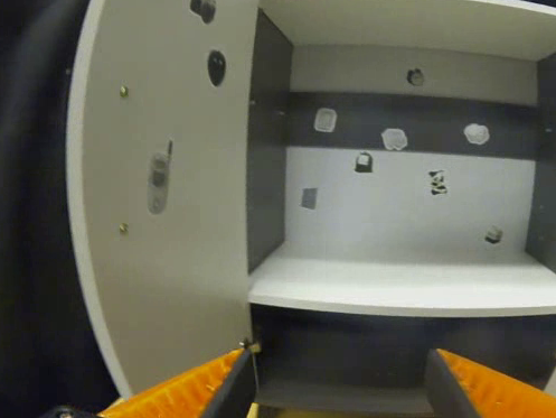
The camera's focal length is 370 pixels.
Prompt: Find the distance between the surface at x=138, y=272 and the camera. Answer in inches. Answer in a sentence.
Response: Relative to the camera, the surface at x=138, y=272 sits at a depth of 9.3 inches.

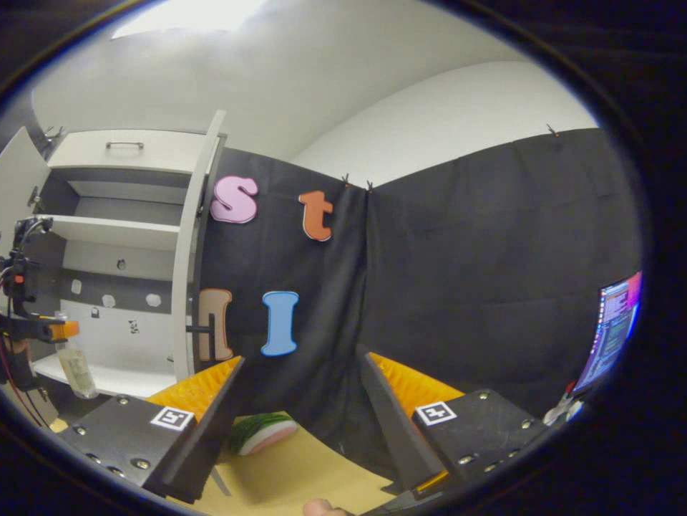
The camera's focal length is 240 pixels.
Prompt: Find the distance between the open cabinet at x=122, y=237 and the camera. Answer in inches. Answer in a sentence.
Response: Relative to the camera, the open cabinet at x=122, y=237 sits at a depth of 16.2 inches.

